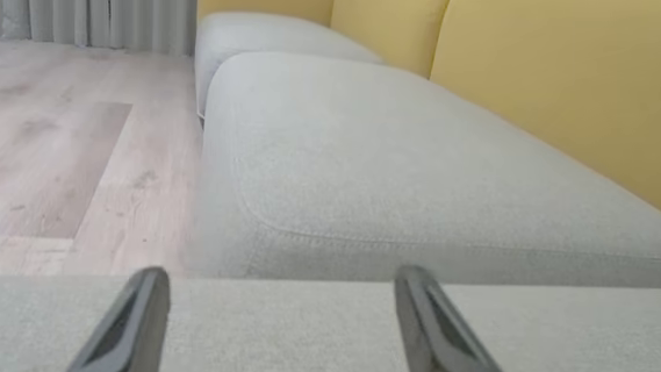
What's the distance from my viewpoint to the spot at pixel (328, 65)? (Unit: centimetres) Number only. 130.8
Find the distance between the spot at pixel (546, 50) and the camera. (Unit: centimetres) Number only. 112.7
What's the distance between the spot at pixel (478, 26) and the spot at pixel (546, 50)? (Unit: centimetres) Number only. 31.0
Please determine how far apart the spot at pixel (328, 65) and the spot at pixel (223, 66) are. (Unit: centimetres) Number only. 25.9
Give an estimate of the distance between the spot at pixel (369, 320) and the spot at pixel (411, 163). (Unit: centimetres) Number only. 37.7
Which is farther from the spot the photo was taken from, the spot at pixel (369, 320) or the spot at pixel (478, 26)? spot at pixel (478, 26)
